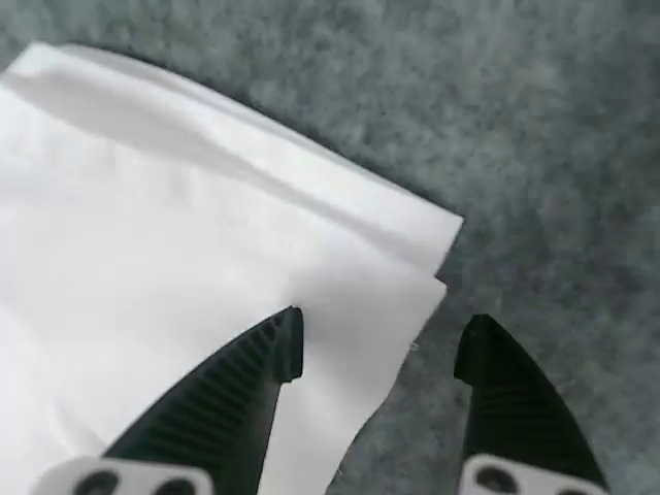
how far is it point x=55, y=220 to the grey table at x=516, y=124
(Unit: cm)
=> Approx. 12.8 cm.
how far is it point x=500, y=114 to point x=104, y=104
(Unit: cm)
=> Approx. 10.3 cm.
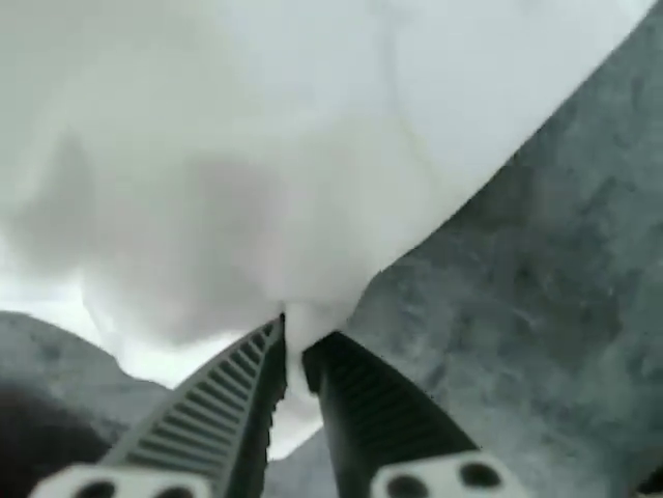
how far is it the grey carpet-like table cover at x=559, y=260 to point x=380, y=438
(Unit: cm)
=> Approx. 8.4 cm.
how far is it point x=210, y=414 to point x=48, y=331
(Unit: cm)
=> Approx. 5.2 cm.
